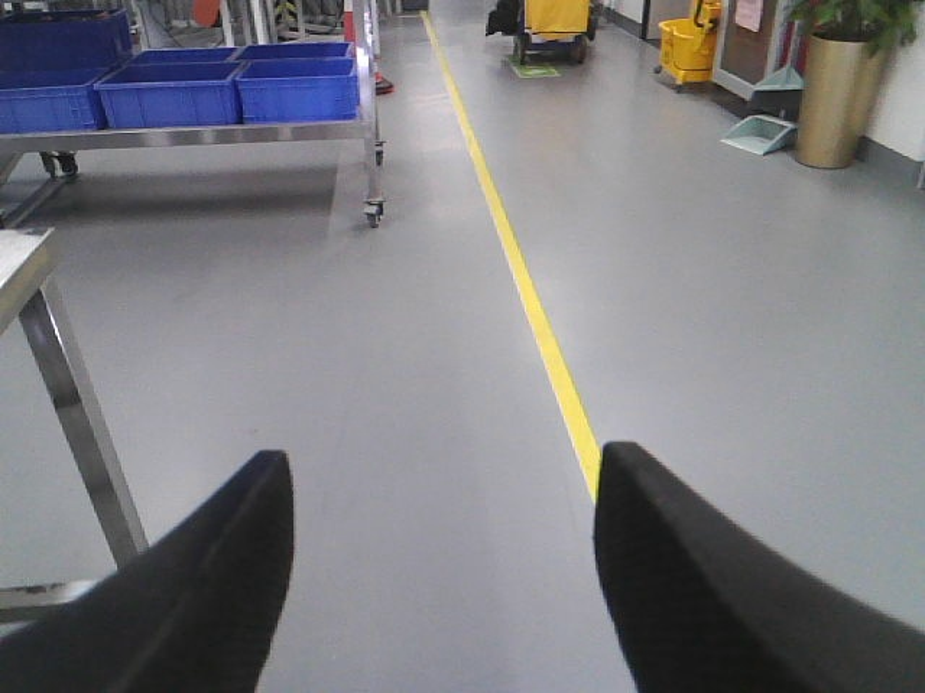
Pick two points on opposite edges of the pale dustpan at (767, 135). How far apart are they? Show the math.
Physical size ≈ 28.9 cm
Edge pixels: (735, 125), (789, 143)
Apparent size = √((789 - 735)² + (143 - 125)²) = 57 px
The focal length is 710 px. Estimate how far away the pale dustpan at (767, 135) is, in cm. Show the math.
Distance from the camera = focal length × physical size / apparent size = 710 × 28.9 / 57 = 360.0 cm
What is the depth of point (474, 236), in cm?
269.2
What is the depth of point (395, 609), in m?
1.20
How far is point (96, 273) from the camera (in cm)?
250.7
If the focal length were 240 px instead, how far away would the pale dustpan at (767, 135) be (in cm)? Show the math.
Distance from the camera = focal length × physical size / apparent size = 240 × 28.9 / 57 = 121.7 cm
